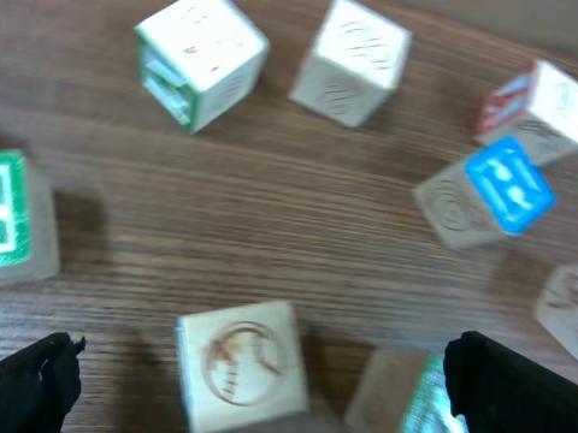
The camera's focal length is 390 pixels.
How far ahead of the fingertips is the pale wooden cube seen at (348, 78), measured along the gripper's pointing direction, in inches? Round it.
3 in forward.

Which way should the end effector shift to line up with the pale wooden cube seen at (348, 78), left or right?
I'm going with right.

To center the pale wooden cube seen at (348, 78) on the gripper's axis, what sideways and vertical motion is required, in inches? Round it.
It's 1 in right and 2 in up in the gripper's frame.

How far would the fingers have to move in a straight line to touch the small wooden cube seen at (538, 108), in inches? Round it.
Approximately 6 in.

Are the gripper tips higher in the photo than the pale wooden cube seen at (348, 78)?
No.

